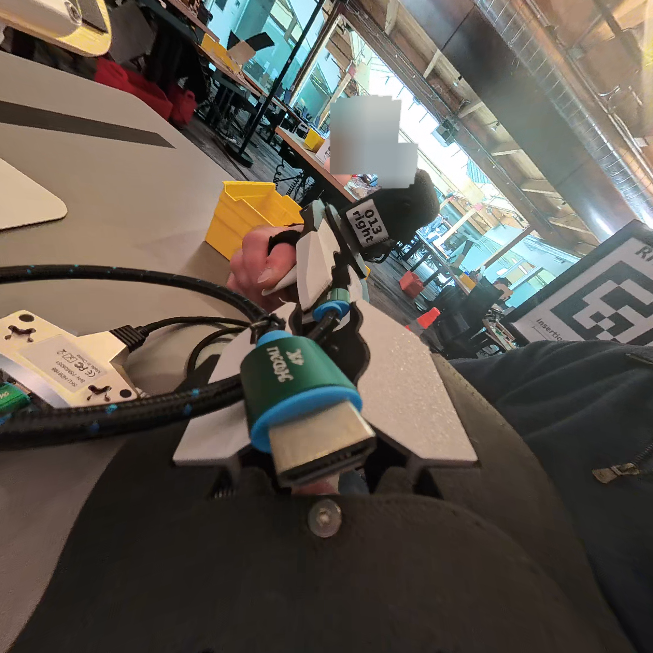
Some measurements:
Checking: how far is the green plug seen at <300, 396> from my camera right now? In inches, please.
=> 2.2
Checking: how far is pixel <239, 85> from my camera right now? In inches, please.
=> 122.7
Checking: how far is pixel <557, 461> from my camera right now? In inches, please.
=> 10.2
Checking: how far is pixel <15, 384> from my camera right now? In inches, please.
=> 6.5
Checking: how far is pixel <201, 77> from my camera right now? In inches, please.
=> 108.2
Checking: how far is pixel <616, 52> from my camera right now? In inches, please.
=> 106.5
